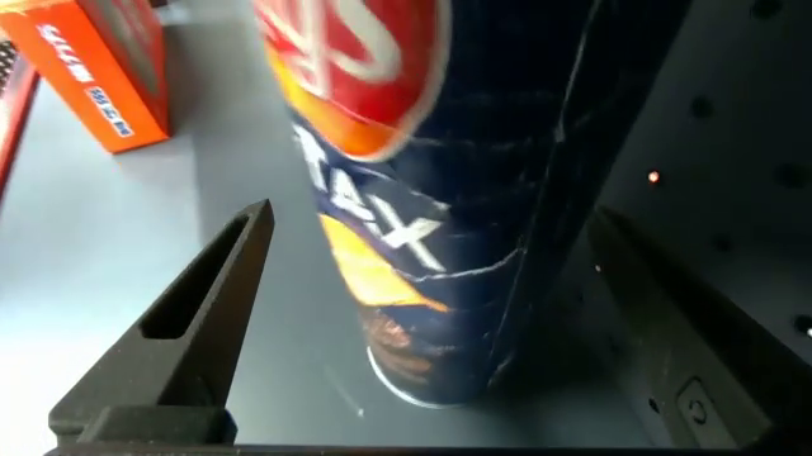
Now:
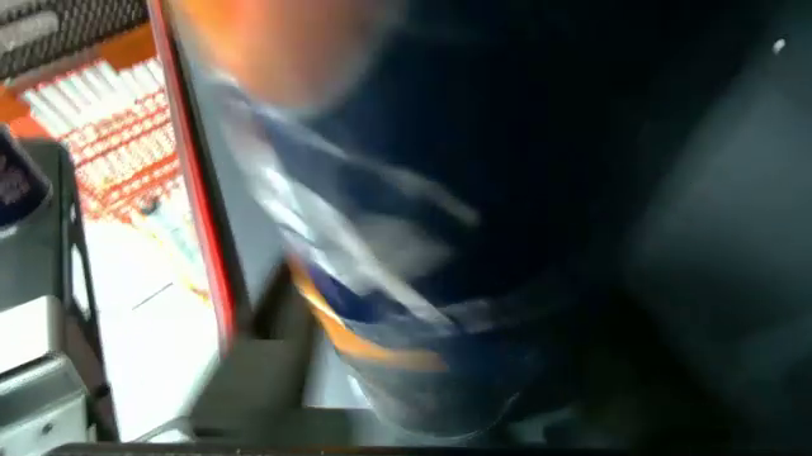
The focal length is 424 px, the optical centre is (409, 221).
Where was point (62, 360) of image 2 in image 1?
out of view
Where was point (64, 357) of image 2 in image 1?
out of view
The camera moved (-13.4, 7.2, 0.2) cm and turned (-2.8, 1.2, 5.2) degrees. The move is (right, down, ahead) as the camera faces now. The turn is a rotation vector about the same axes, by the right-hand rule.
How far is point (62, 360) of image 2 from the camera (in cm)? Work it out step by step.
Same point in image 1: out of view, so can't triangulate
Estimated depth ≈ 30.1 cm
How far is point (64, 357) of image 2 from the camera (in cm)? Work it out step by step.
Same point in image 1: out of view, so can't triangulate
Estimated depth ≈ 30.2 cm
